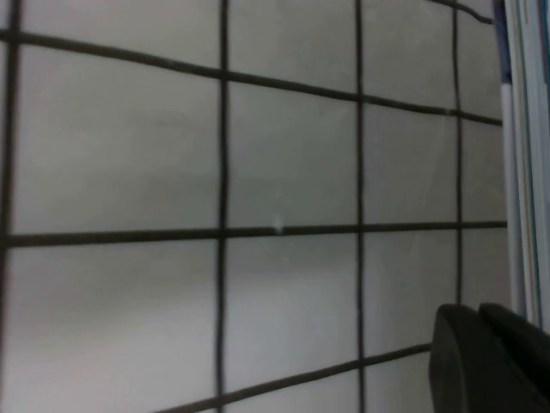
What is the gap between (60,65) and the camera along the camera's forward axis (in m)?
0.121

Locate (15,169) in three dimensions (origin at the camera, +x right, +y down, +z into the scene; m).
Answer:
(-0.056, -0.010, 0.114)

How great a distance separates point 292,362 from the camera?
0.153m

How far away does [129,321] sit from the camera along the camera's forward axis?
0.125m

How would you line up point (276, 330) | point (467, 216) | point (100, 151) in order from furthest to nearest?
1. point (467, 216)
2. point (276, 330)
3. point (100, 151)

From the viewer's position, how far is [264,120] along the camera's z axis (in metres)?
0.154

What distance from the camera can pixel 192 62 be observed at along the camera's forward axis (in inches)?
5.59

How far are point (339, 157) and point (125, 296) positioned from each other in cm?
8.3

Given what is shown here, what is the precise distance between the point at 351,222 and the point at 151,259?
7.1 centimetres

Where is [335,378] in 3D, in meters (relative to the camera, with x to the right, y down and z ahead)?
(0.020, 0.051, 0.162)

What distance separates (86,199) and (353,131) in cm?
9.3

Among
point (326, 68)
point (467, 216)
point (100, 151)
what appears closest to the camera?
point (100, 151)

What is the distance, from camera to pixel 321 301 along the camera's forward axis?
161 mm

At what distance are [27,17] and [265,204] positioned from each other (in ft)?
0.248

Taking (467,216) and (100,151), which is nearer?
(100,151)

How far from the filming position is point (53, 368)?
0.374 feet

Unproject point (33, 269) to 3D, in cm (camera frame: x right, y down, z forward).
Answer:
(-5.2, 1.2, 11.4)

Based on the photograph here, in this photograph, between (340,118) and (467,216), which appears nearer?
(340,118)

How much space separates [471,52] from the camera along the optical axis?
22.4cm

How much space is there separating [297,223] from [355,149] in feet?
0.119

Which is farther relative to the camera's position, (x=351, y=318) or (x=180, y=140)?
(x=351, y=318)

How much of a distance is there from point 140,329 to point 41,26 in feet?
0.243

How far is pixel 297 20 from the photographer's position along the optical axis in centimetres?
16.5
